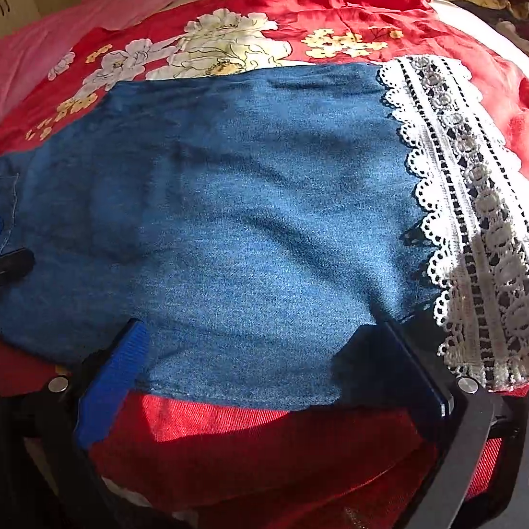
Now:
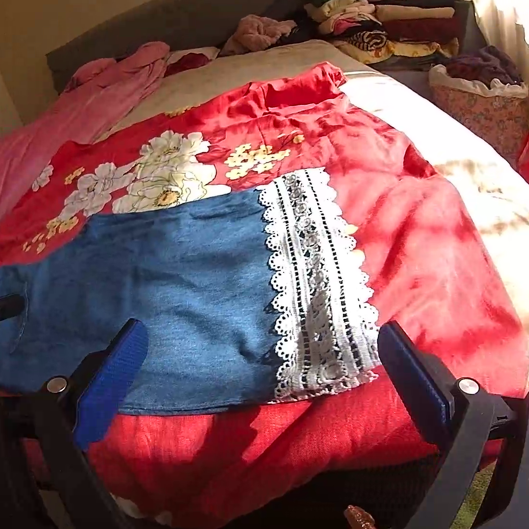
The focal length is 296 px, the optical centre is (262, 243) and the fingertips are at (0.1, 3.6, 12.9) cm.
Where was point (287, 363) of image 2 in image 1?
[450, 338]
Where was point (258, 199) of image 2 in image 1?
[378, 75]
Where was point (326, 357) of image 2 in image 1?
[520, 337]
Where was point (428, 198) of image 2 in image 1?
out of view
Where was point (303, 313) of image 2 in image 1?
[470, 255]
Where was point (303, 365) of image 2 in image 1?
[478, 345]
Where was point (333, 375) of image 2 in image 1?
out of view
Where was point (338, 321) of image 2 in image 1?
out of view
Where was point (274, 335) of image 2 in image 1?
[423, 283]
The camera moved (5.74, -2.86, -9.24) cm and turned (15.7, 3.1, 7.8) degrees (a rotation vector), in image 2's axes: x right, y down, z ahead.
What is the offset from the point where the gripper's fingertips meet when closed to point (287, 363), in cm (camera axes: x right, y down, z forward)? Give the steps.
Match in image 1: (450, 338)
Lens distortion: too large to triangulate
Depth ≈ 17.2 cm
Right of the camera ≈ 1.5 cm
Down from the camera ≈ 7.4 cm
From the fingertips = (right, down, depth) - fingertips = (1.5, 7.4, 17.2) - (0.1, 3.6, 12.9) = (1.4, 3.8, 4.3) cm
Would the fingertips close on that exact spot? no
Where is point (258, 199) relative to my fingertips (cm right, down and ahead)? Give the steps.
Match in image 1: (378, 75)
Lens distortion: too large to triangulate
Depth ≈ 28.1 cm
Right of the camera = (x - centre x) * depth / focal length = (258 - 262) * 28.1 / 296 = -0.4 cm
Down from the camera = (y - centre y) * depth / focal length = (199 - 243) * 28.1 / 296 = -4.2 cm
From the fingertips = (right, down, depth) - fingertips = (-0.4, -4.2, 28.1) - (0.1, 3.6, 12.9) = (-0.5, -7.8, 15.2) cm
Would the fingertips close on that exact spot? no
